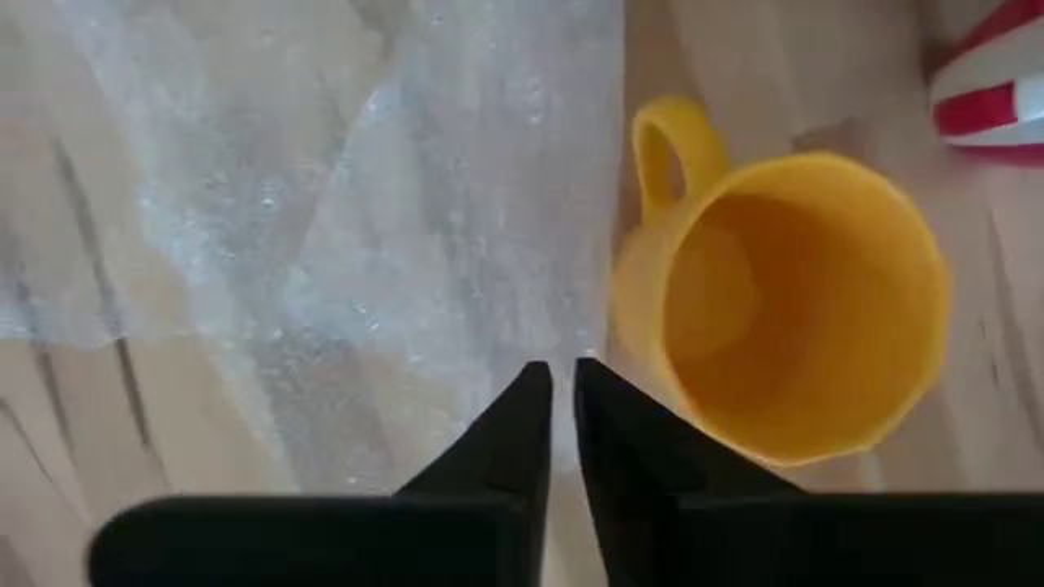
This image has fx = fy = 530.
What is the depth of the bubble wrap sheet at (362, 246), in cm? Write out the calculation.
Real size ≈ 23.2 cm
Edges: (98, 246), (609, 246)
Size in the image = 609 - 98 = 511 px
Depth = focal length * real size / size in the image = 530 * 23.2 / 511 = 24.1 cm
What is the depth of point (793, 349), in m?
0.215
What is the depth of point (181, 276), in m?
0.237
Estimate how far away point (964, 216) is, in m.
0.264
